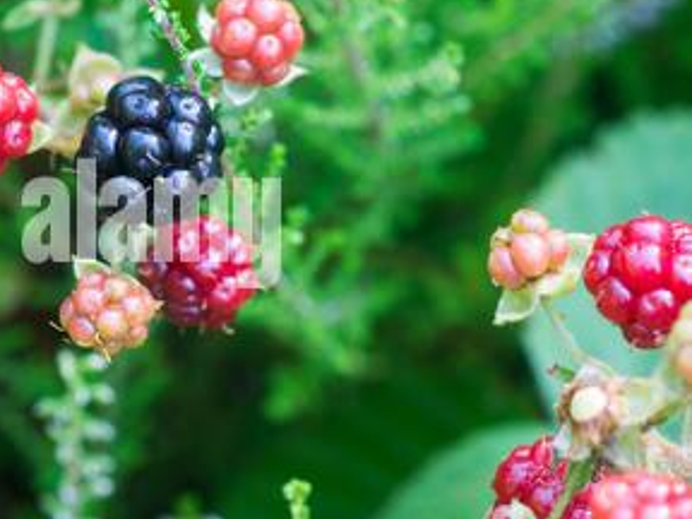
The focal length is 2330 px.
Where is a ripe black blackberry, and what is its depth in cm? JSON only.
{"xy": [152, 147], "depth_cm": 25.6}
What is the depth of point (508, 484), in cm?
25.8
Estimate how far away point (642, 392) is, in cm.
24.5
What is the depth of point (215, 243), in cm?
27.1
